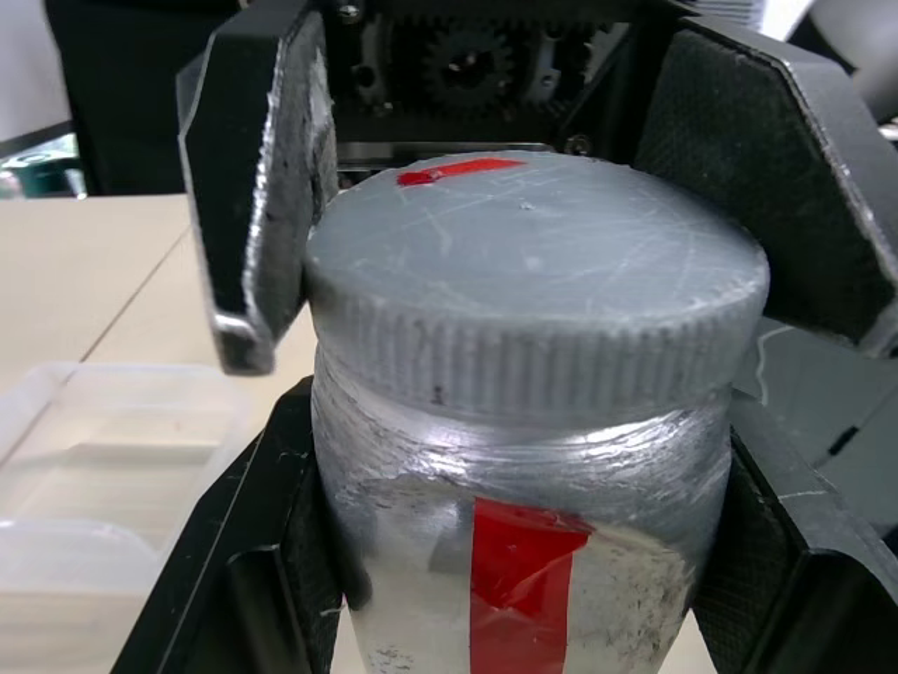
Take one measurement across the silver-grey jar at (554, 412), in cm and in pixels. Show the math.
True size ≈ 4.6 cm
Opposite edges: (313, 412), (724, 412)
Apparent size = 724 - 313 = 411 px
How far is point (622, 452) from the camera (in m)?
0.054
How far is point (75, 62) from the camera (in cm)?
82.6
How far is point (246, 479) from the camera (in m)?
0.065
